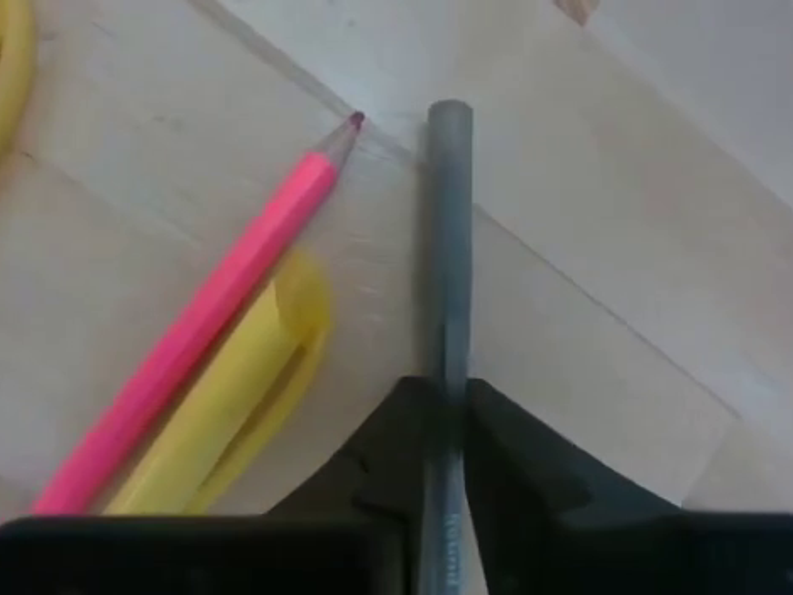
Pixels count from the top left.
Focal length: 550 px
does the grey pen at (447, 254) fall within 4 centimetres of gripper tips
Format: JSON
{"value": true}
